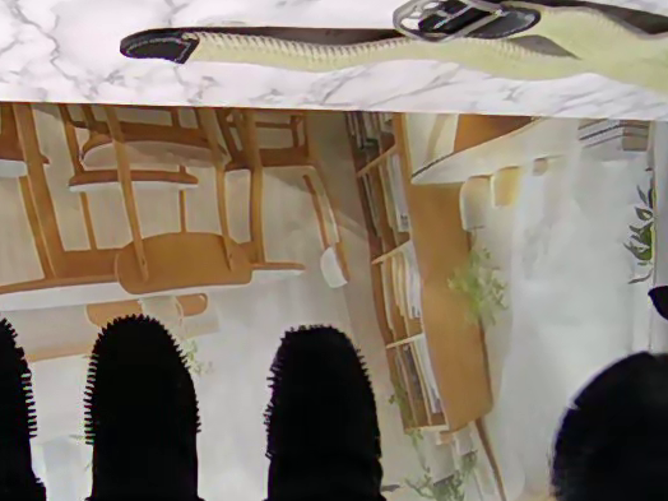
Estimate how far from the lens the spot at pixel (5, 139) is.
Approximately 56.9 cm
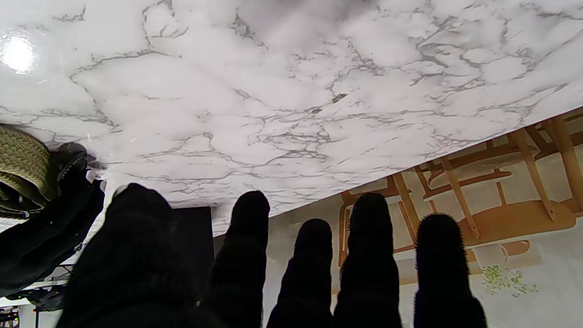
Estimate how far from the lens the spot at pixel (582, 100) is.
Approximately 35.1 cm
